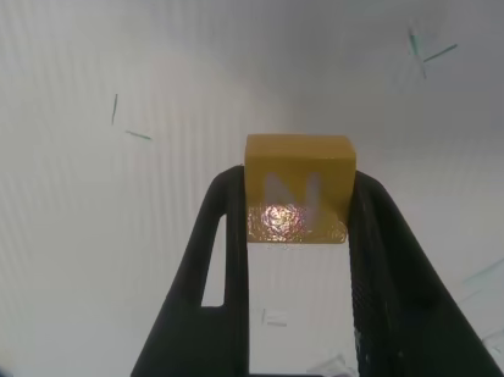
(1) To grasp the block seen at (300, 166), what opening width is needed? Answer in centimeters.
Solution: 3.0 centimeters
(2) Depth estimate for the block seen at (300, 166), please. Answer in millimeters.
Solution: 108 millimeters
